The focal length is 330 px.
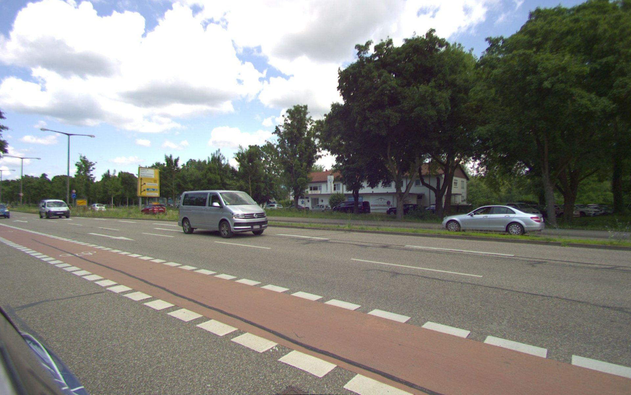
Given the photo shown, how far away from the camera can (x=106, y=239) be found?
13533 mm

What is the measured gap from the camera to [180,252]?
9.69 meters

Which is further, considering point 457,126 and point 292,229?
point 457,126

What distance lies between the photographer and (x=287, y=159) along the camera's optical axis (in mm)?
45112

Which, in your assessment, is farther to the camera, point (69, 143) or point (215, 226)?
point (69, 143)

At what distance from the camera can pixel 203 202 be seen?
1422 centimetres

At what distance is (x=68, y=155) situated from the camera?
41.5m

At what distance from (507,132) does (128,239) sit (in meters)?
20.2

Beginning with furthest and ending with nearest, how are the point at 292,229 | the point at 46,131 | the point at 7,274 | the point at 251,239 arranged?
the point at 46,131 > the point at 292,229 > the point at 251,239 > the point at 7,274

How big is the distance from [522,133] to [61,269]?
21.8 m

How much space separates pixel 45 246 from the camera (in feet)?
38.0

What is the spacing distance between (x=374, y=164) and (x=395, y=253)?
19.6m

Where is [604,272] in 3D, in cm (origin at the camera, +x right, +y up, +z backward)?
(585, -147, -653)

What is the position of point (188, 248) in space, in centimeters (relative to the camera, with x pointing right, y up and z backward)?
(-393, -161, -1054)

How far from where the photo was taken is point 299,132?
4581 centimetres

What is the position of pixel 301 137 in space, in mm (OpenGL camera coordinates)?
(-1294, 8251, -47341)

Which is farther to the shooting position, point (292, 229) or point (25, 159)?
point (25, 159)

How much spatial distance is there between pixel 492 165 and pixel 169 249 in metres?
37.7

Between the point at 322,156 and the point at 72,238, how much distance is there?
33235mm

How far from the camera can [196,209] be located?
14515mm

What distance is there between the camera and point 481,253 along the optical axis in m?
8.84

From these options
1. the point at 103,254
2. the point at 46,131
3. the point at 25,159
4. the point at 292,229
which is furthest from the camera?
the point at 25,159

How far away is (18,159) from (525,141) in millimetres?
81733
